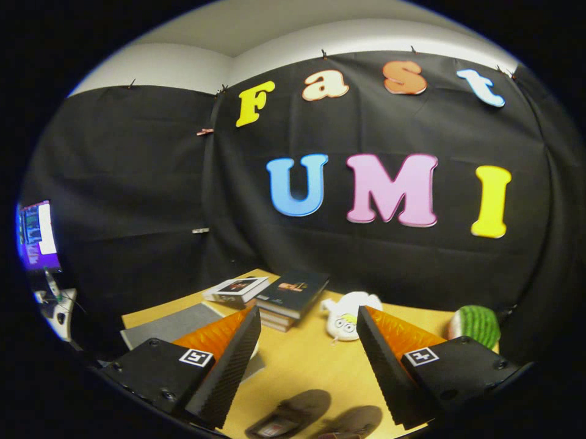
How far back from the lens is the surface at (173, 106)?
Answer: 103.3cm.
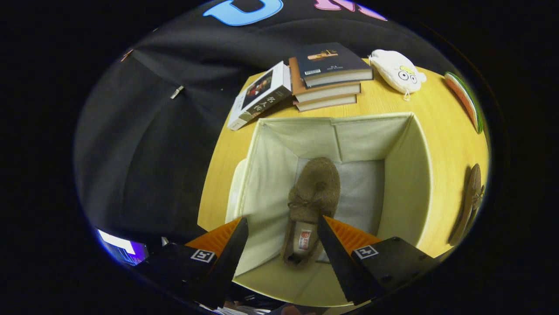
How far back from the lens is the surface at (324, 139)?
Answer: 19.7cm.
